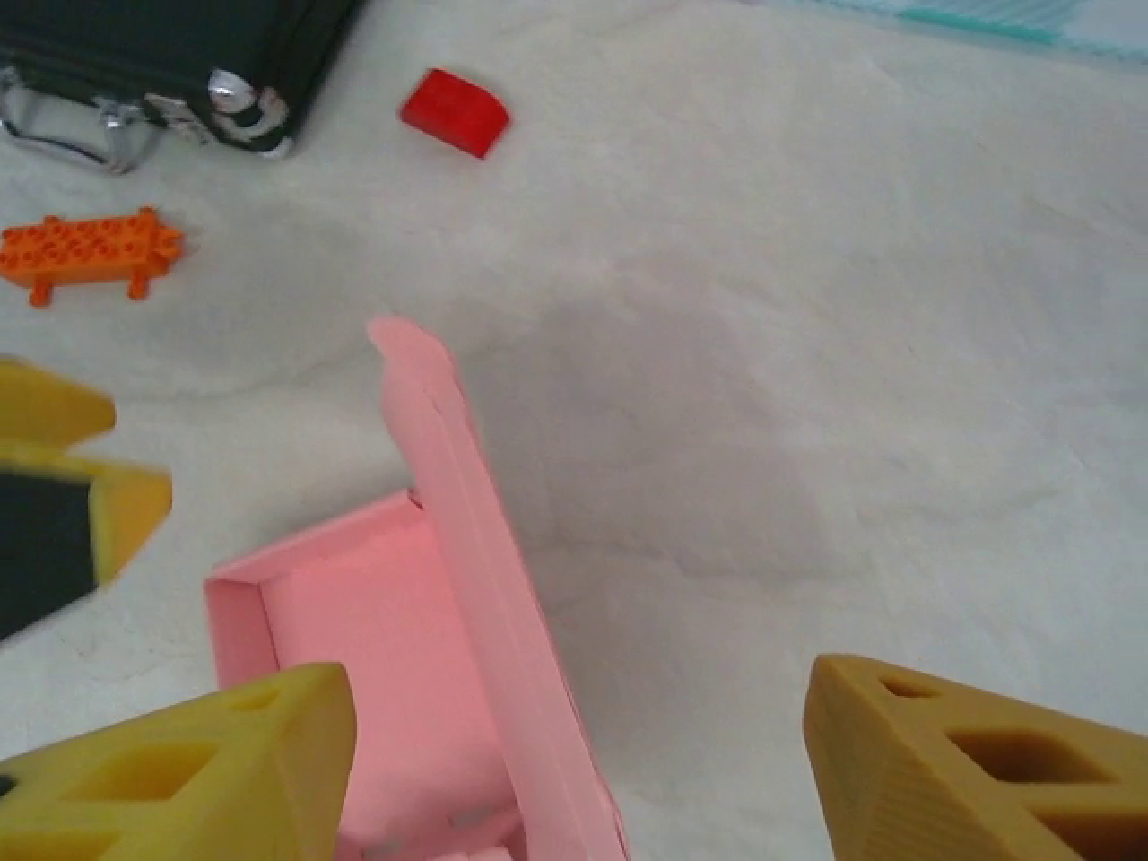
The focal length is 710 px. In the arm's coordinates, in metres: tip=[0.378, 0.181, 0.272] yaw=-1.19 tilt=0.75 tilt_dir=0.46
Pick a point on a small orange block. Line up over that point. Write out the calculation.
Small orange block: at (90, 252)
Where the gripper would land: (614, 658)
Error right in the picture ≈ -0.301 m
Error up in the picture ≈ 0.230 m
Picture right, in the arm's axes = (cos(yaw), sin(yaw)) = (cos(-1.19), sin(-1.19)) = (0.372, -0.928)
Picture up, in the arm's axes = (-sin(yaw), cos(yaw)) = (0.928, 0.372)
Move = error right × picture right + error up × picture up = -0.301 × (0.372, -0.928) + 0.230 × (0.928, 0.372) = (0.101, 0.365) m
Target = tip + move = (0.378, 0.181) + (0.101, 0.365) = (0.479, 0.546) m
Length of the move = √(0.101² + 0.365²) = 0.379 m
Lined up before the move (within 0.02 m)? 0.379 ≥ 0.02, so no
